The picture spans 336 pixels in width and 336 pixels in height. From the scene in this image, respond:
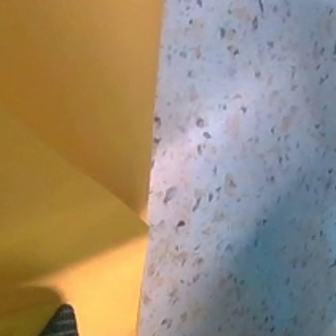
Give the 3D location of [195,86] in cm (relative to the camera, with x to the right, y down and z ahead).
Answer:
(0.5, -1.6, 11.7)

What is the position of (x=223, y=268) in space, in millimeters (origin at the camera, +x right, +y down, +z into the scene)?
(13, 22, 141)

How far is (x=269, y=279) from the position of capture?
0.161 metres

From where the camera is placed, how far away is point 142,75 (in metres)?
0.101

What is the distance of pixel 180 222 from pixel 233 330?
4.2 centimetres

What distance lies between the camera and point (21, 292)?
90 millimetres

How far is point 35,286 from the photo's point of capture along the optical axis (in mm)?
92

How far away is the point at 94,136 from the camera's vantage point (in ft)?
0.314

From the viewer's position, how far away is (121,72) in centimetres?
9.7

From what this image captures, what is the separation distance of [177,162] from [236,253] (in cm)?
3.5

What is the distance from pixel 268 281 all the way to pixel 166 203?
0.053 meters

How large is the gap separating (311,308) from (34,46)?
0.433 ft

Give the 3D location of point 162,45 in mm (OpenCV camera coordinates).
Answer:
(-1, -22, 108)

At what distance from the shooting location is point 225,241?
13.9 cm

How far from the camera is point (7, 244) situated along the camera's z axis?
3.38 inches

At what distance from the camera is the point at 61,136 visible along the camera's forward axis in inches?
3.57
